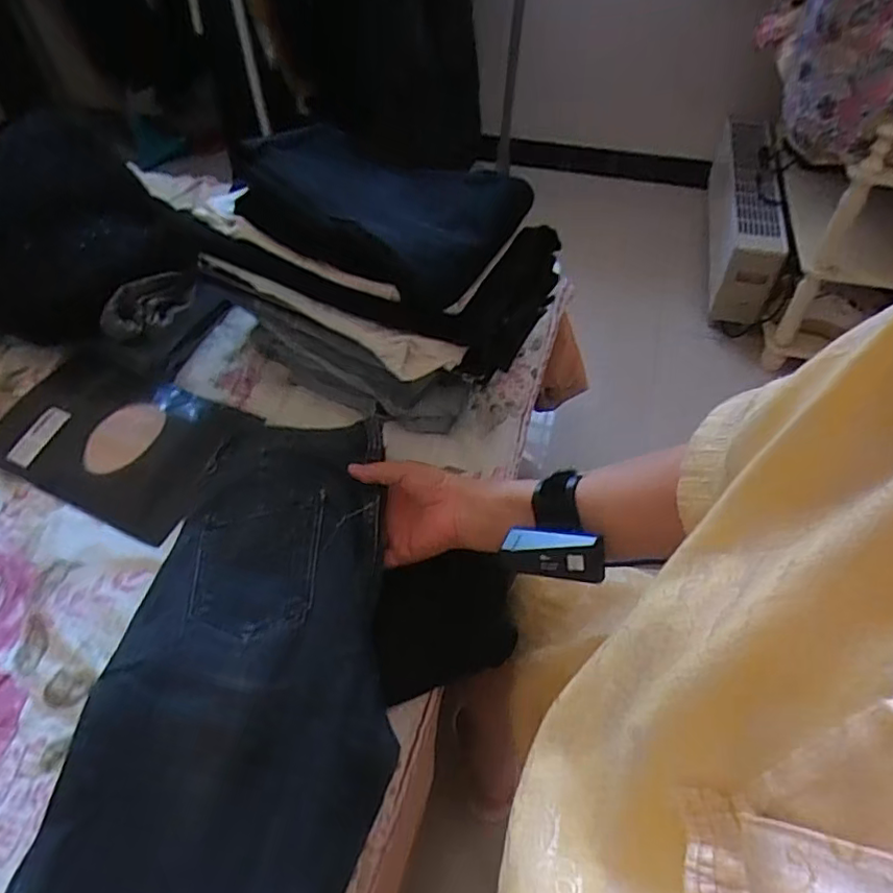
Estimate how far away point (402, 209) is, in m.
0.626
